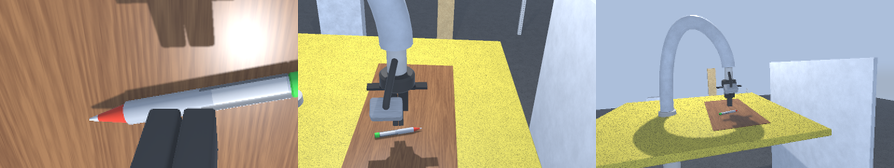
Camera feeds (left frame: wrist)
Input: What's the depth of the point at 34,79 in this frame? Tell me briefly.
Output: It's 184 mm away.
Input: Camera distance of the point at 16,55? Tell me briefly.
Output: Estimated at 177 mm.
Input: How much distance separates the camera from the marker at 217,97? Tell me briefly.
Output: Looks like 154 mm.
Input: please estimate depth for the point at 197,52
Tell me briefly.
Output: 154 mm from the camera.
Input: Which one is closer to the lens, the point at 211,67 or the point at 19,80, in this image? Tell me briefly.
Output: The point at 211,67 is in front.
